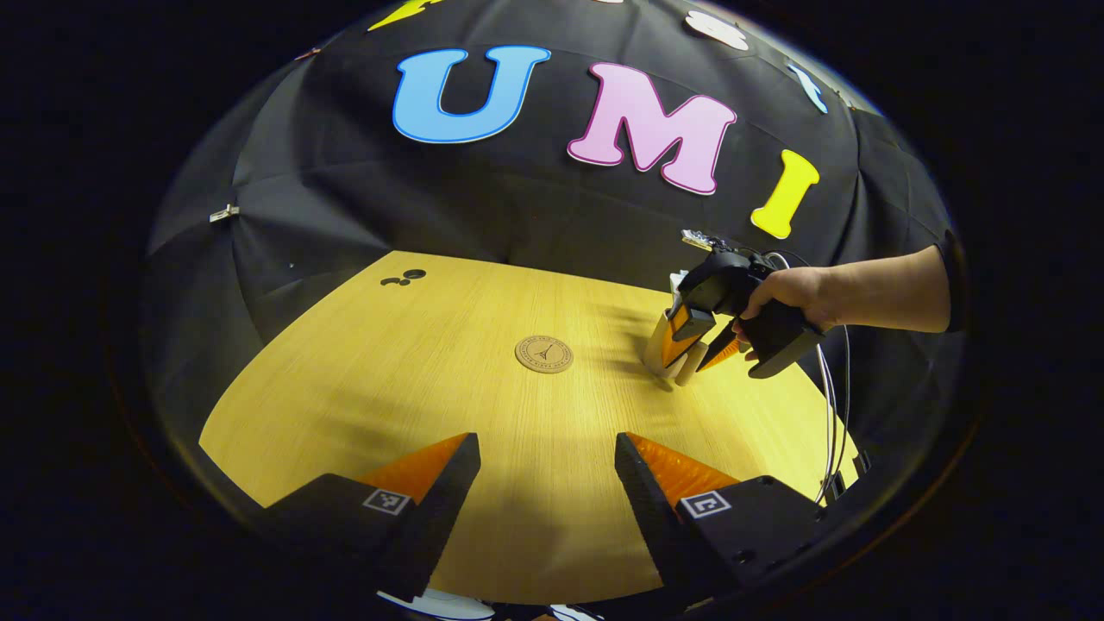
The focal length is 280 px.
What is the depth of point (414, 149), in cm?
45.2
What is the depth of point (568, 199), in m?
0.56
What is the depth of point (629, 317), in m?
0.57
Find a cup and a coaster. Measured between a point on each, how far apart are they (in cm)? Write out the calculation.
Cup: at (653, 349), depth ≈ 42.3 cm
Coaster: at (544, 354), depth ≈ 42.5 cm
Gap across the image ≈ 17.6 cm
Depth gap = 42.5 − 42.3 = 0.2 cm
Total distance = √(gap across the image² + depth gap²) = √(17.6² + 0.2²) = 17.6 cm
